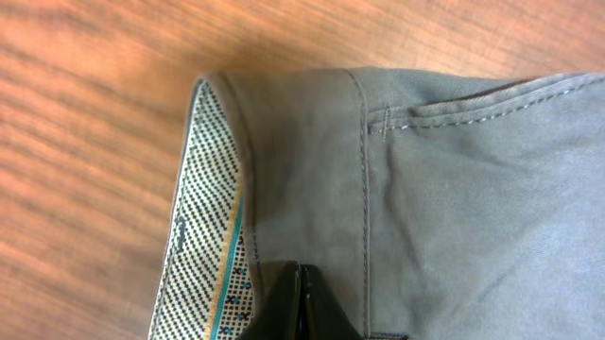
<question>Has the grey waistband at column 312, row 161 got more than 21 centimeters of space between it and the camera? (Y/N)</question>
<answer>N</answer>
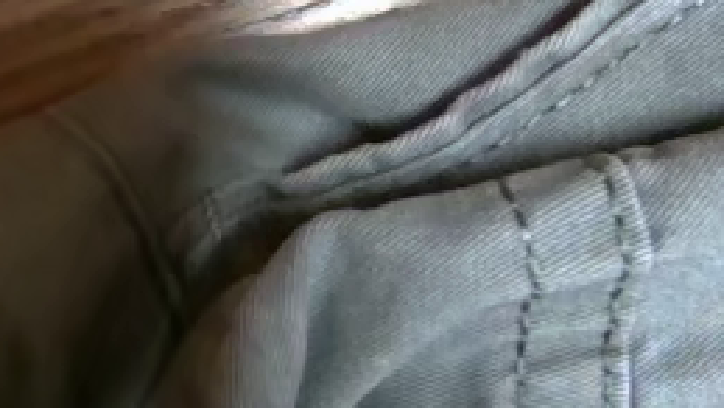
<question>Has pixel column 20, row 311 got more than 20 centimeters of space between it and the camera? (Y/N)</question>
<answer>N</answer>
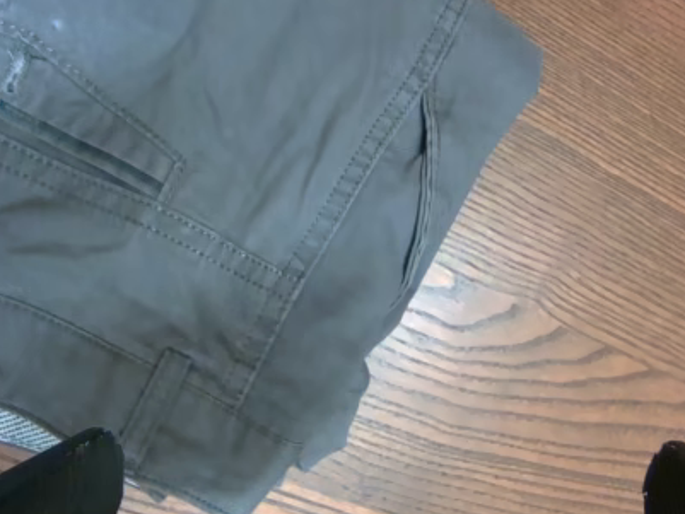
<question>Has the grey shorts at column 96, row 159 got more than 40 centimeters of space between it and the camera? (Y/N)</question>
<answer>N</answer>
